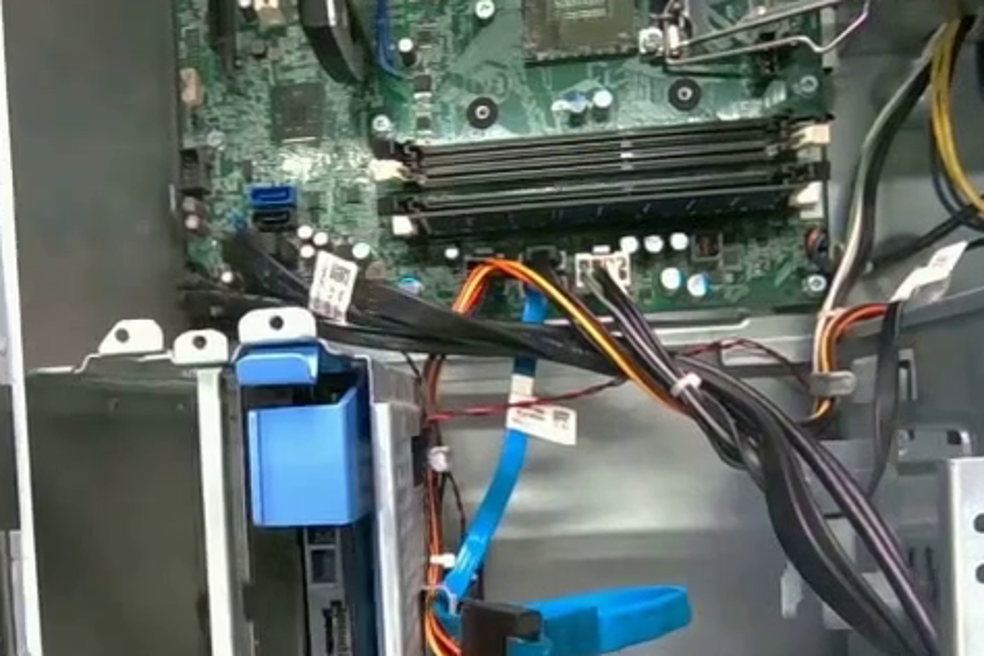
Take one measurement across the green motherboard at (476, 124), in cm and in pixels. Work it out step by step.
Physical size ≈ 23.4 cm
Opposite edges: (181, 124), (802, 124)
Size in pixels = 802 − 181 = 621 px
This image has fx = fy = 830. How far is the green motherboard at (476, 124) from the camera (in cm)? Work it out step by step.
Depth = focal length × physical size ÷ size in pixels = 830 × 23.4 ÷ 621 = 31.3 cm
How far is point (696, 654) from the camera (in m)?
0.327
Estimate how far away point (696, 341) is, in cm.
31.5
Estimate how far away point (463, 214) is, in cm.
29.1
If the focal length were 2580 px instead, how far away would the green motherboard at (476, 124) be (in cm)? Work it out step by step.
Depth = focal length × physical size ÷ size in pixels = 2580 × 23.4 ÷ 621 = 97.2 cm
